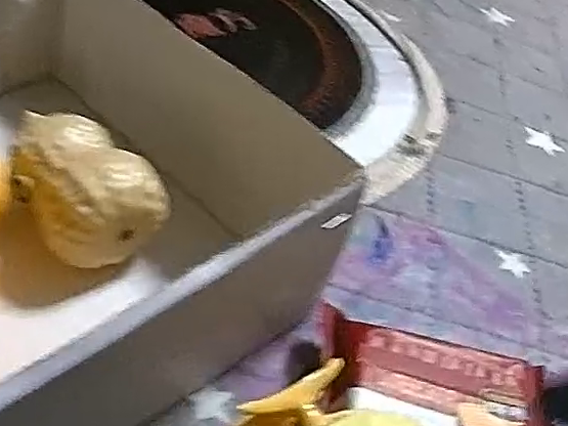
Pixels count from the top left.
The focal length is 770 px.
If I add a logo on one half, which half keeps it off the beige shell seen at column 99, row 202, left or right?
right
Wedging a spacer between the red snack packet seen at column 474, row 400 and the beige shell seen at column 99, row 202, should it be placed just right or left of the beige shell seen at column 99, row 202 in the image?
right
Compared with the spot now at the image centre, does the red snack packet seen at column 474, row 400 slip out of the picture earlier or later when the camera turns right?
later
